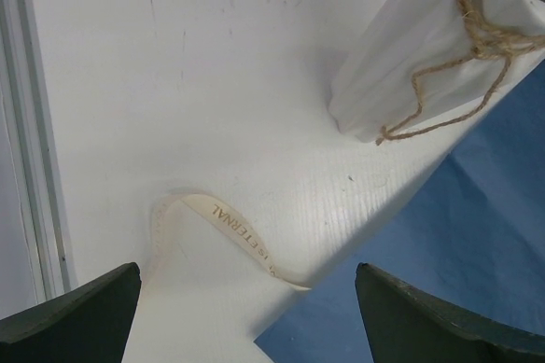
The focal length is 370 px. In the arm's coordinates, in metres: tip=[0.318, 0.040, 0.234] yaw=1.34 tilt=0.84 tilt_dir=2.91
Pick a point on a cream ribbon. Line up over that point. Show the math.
Cream ribbon: pixel (224, 216)
Spot straight below the gripper: (249, 236)
Gap right in the image ≈ -0.025 m
Gap up in the image ≈ 0.020 m
Image right, in the arm's axes = (cos(yaw), sin(yaw)) = (cos(1.34), sin(1.34)) = (0.229, 0.973)
Image up, in the arm's axes = (-sin(yaw), cos(yaw)) = (-0.973, 0.229)
Move = gap right * image right + gap up * image up = -0.025 * (0.229, 0.973) + 0.020 * (-0.973, 0.229) = (-0.025, -0.020) m
Goal = tip + move = (0.318, 0.040) + (-0.025, -0.020) = (0.293, 0.020) m
Length of the move = sqrt((-0.025)^2 + (-0.020)^2) = 0.032 m
Already lined up (within 0.02 m)? 0.032 >= 0.02, so no
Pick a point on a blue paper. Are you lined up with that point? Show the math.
Blue paper: pixel (467, 242)
Spot straight below the gripper: (249, 236)
Gap right in the image ≈ 0.219 m
Gap up in the image ≈ -0.006 m
Image right, in the arm's axes = (cos(yaw), sin(yaw)) = (cos(1.34), sin(1.34)) = (0.229, 0.973)
Image up, in the arm's axes = (-sin(yaw), cos(yaw)) = (-0.973, 0.229)
Move = gap right * image right + gap up * image up = 0.219 * (0.229, 0.973) + (-0.006) * (-0.973, 0.229) = (0.056, 0.212) m
Goal = tip + move = (0.318, 0.040) + (0.056, 0.212) = (0.374, 0.252) m
Length of the move = sqrt(0.056^2 + 0.212^2) = 0.219 m
Lined up (within 0.02 m)? 0.219 >= 0.02, so no
